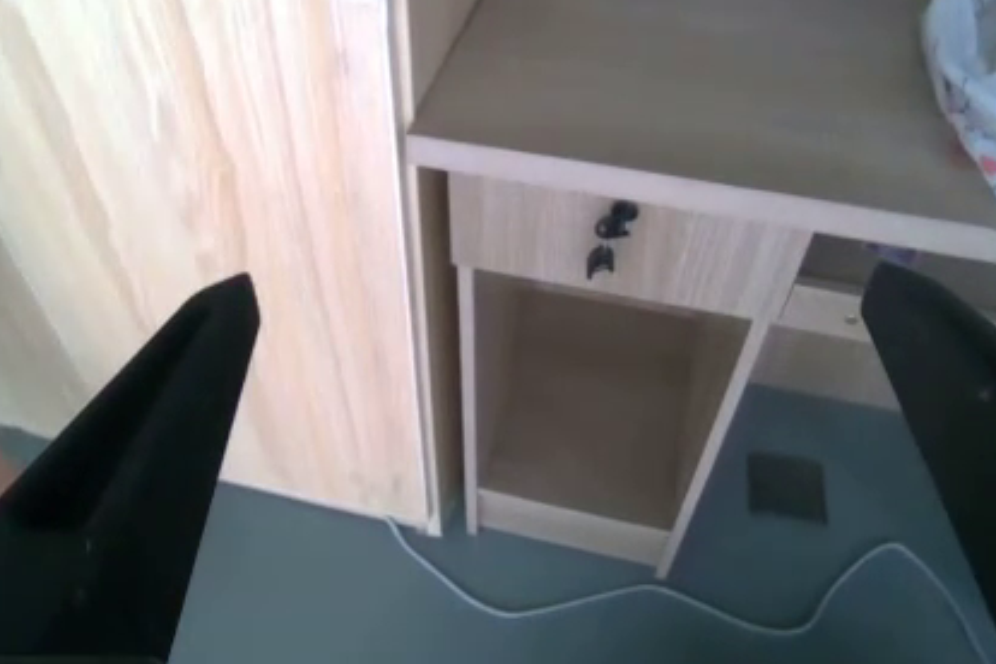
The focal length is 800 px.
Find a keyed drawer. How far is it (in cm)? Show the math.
Position in the image: (701, 263)
Edges: (453, 220), (793, 277)
Apparent size = sqrt((793 - 453)**2 + (277 - 220)**2) = 345 px
True size ~ 27.2 cm
Depth = focal length * true size / apparent size = 800 * 27.2 / 345 = 63.1 cm
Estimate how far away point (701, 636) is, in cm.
99.3
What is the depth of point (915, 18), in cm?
71.2
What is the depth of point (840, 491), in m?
1.116
